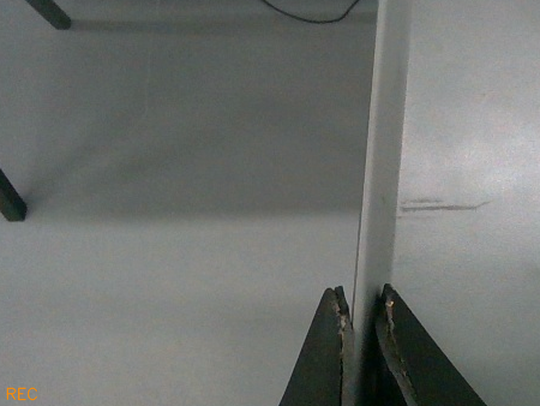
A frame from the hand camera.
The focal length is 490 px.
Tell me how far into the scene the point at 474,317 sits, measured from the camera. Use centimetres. It's roughly 10.0 cm from the lens.
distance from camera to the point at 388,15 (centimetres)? Roughly 11.6 cm.
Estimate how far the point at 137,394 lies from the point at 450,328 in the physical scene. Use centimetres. It comes to 91.0 cm.
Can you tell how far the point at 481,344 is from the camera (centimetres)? Depth: 9.9 cm.
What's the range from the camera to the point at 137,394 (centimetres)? I'd say 90.6 cm.
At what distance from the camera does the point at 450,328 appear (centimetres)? Maybe 10.1 cm.
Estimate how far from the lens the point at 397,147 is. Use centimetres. The point at 397,147 sits about 11.1 cm away.
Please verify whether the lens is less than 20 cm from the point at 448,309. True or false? True.
